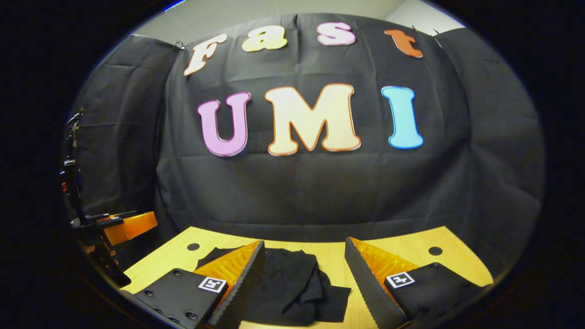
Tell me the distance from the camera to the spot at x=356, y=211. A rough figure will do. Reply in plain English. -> 63cm.
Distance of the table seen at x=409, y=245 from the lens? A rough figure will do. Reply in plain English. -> It's 36cm away.
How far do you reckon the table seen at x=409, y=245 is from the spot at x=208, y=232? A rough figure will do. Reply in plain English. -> They're about 73cm apart.
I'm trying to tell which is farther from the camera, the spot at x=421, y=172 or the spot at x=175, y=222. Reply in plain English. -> It would be the spot at x=175, y=222.
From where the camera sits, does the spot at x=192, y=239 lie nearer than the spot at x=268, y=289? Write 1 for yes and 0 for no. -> 0
